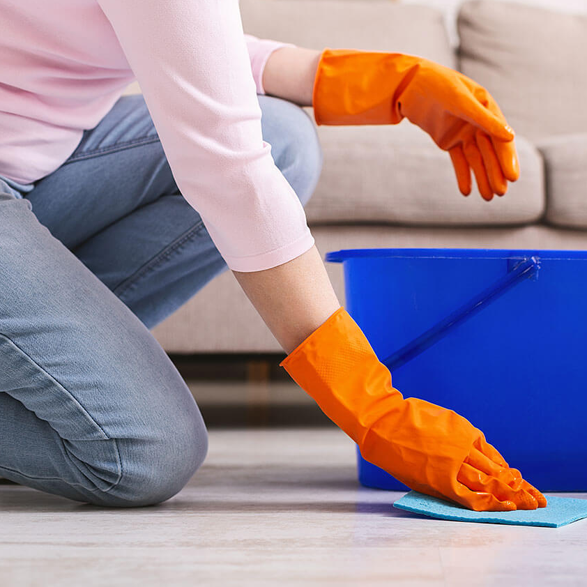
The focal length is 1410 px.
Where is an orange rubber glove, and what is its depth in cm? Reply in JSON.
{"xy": [403, 424], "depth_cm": 135.5}
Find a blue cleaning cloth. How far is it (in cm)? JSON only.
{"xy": [514, 518], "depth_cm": 132.6}
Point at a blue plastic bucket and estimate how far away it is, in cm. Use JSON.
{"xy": [532, 351], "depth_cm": 149.1}
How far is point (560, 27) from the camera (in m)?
2.88
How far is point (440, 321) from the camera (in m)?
1.49
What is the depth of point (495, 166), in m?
1.53
